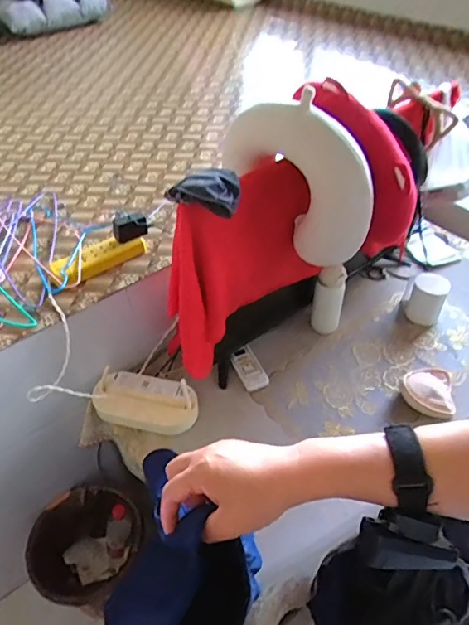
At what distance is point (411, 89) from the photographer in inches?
41.33

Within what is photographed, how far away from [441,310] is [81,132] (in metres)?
1.226

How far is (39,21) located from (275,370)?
2.314 meters

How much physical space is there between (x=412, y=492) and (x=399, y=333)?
2.862 ft

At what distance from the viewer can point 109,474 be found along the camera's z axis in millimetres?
1260

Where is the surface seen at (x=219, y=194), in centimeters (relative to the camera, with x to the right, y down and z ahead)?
(-2.3, -18.6, 76.5)

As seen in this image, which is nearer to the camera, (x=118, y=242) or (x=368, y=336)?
(x=118, y=242)

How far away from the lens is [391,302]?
1285 millimetres

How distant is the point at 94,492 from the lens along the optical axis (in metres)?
1.276

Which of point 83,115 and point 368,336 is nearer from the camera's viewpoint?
point 368,336

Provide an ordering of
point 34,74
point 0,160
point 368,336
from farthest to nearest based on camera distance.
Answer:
point 34,74 > point 0,160 > point 368,336

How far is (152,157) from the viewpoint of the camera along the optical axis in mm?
1440

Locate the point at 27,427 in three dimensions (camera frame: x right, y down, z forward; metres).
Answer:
(-0.522, 0.290, 1.231)

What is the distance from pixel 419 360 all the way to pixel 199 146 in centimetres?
90.7

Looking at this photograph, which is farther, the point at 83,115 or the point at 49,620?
the point at 83,115

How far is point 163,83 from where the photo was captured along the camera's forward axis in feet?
6.279

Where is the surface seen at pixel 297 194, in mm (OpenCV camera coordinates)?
(116, -220, 906)

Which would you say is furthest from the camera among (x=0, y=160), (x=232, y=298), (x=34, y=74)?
(x=34, y=74)

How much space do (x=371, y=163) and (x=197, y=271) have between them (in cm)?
35.9

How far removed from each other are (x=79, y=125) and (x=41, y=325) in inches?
38.38

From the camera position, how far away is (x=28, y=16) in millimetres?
2406

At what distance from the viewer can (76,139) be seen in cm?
154.6

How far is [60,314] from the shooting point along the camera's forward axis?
94.1 centimetres
